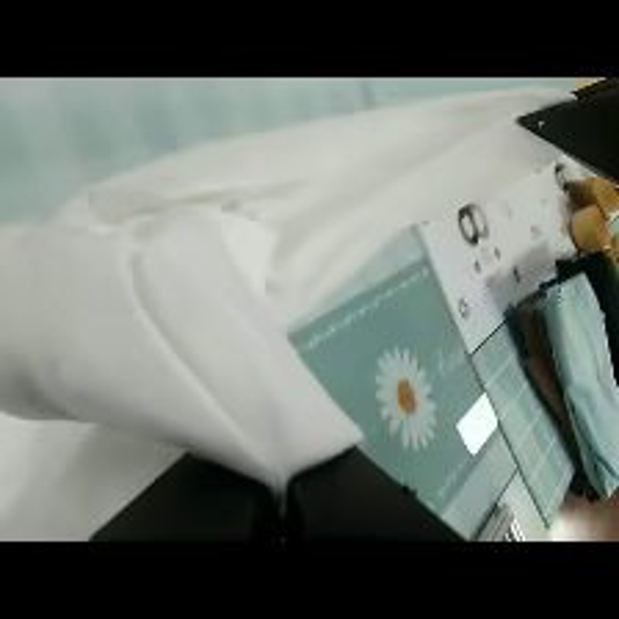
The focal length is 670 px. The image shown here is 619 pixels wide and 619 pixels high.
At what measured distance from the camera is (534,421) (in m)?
1.01

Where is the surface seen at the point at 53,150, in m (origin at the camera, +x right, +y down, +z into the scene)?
(-0.171, -0.124, 0.485)

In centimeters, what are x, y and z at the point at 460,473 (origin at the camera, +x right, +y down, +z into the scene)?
(20.8, 18.7, 80.6)

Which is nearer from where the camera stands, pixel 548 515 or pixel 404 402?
pixel 404 402

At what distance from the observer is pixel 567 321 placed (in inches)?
41.81

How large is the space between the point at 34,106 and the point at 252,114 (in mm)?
242

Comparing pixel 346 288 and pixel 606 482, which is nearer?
pixel 346 288

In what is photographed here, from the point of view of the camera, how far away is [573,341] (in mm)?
1065

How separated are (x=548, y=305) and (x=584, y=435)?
0.733 ft

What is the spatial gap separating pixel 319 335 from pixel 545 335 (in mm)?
548

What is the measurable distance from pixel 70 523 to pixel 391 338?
17.18 inches

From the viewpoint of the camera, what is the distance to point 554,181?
4.497 feet

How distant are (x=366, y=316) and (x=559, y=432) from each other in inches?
20.19

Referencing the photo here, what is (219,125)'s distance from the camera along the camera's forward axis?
623 millimetres

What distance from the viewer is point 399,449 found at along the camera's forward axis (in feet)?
2.39

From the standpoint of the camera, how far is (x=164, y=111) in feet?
1.88

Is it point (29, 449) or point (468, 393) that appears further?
point (468, 393)

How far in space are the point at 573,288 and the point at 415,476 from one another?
21.88 inches

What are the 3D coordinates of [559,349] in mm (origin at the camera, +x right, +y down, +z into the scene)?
(430, 46, 1053)

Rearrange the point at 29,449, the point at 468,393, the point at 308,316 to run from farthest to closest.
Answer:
the point at 468,393 → the point at 308,316 → the point at 29,449

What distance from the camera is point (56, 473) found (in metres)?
0.44

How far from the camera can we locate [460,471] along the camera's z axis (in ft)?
2.65

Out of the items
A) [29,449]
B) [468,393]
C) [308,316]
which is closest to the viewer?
[29,449]
